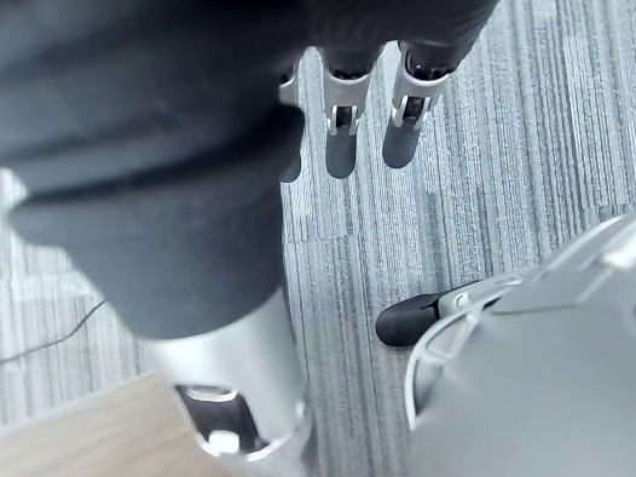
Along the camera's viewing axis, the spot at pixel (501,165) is 56 centimetres out.
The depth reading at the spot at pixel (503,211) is 55 centimetres.
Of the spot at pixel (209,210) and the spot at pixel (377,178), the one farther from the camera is the spot at pixel (377,178).
